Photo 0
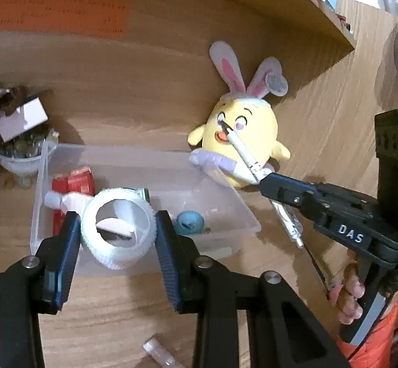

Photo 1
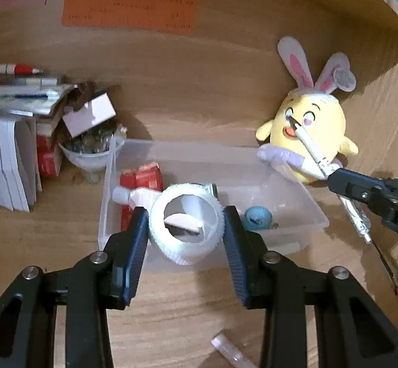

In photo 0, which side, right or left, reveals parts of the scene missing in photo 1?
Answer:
Right.
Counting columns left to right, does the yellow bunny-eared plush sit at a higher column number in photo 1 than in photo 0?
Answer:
Yes.
